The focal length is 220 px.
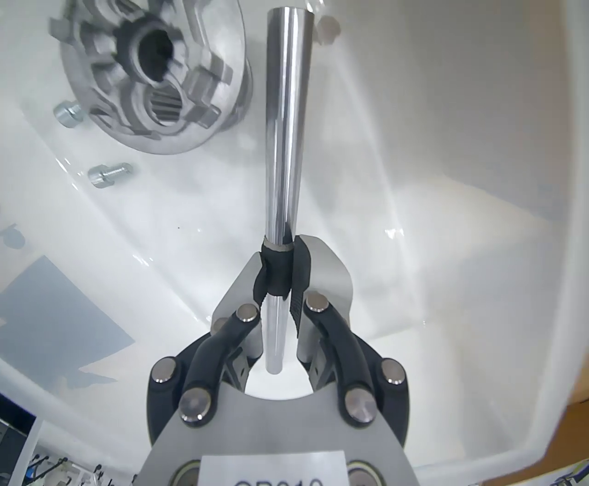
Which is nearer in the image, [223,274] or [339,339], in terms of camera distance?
[339,339]

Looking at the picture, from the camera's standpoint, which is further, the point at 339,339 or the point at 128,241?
the point at 128,241

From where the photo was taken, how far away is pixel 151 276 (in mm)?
191

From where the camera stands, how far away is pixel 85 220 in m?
0.169

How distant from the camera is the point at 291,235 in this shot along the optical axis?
0.359 feet

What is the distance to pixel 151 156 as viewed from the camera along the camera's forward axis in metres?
0.148

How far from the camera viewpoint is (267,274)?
0.380 ft

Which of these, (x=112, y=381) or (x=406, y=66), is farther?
(x=112, y=381)

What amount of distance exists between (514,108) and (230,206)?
184 millimetres

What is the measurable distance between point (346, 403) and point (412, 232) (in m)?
0.134

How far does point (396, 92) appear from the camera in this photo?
11.5 cm

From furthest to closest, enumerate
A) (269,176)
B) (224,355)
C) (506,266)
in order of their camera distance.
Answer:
(506,266) > (269,176) > (224,355)

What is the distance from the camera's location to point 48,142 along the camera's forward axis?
14.3 centimetres

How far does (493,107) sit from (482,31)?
3.8 cm

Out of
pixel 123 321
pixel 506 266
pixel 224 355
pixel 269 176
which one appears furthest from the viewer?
pixel 123 321

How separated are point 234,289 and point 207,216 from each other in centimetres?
8.8

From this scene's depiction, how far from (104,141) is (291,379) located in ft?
0.886

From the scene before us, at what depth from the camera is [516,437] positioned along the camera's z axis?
255 mm

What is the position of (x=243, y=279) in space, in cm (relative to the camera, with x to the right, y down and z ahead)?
(-2.0, 1.9, 10.2)

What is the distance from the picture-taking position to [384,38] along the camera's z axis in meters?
0.104

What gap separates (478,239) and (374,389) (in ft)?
0.493

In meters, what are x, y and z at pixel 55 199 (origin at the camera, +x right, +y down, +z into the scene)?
(-0.176, -0.031, 0.160)

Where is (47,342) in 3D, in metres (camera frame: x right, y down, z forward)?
(-0.261, 0.112, 0.226)
